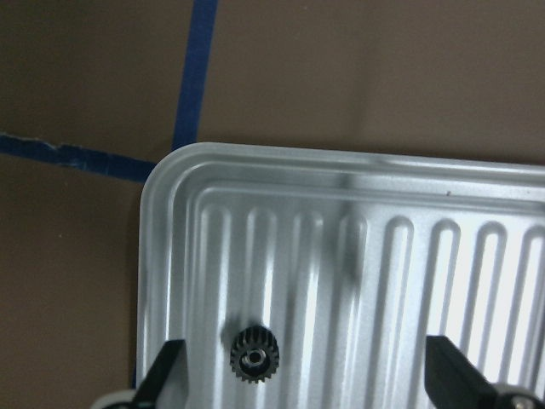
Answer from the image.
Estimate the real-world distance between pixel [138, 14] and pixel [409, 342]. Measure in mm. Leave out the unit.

187

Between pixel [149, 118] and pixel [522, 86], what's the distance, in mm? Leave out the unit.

160

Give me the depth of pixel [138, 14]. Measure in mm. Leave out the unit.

165

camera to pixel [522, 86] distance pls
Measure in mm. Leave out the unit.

167

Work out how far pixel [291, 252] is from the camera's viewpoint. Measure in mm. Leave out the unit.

177

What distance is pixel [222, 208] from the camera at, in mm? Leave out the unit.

174

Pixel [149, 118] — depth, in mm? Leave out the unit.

171

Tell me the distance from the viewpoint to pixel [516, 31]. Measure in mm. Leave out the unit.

164

